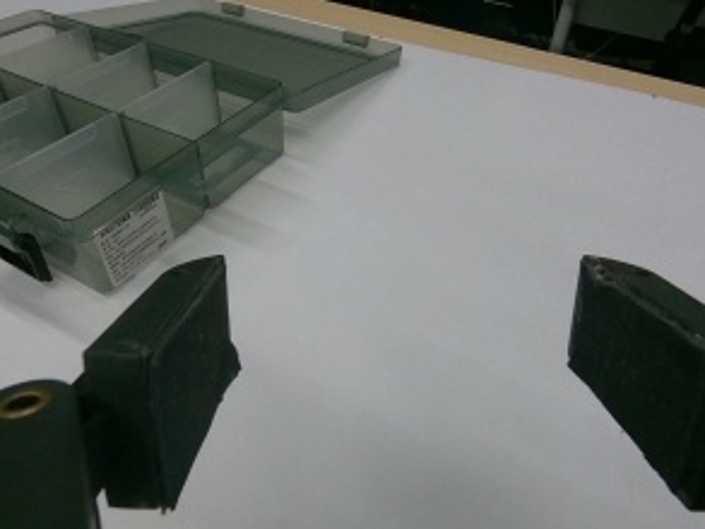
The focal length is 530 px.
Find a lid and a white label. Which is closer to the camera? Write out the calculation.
Lid: at (318, 58), depth ≈ 37.2 cm
White label: at (131, 239), depth ≈ 20.9 cm
Depths: 20.9 < 37.2
Closer: white label
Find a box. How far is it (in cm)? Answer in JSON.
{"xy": [116, 128], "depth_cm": 24.1}
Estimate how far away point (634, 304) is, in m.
0.078
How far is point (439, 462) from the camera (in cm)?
16.7
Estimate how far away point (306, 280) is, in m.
0.223
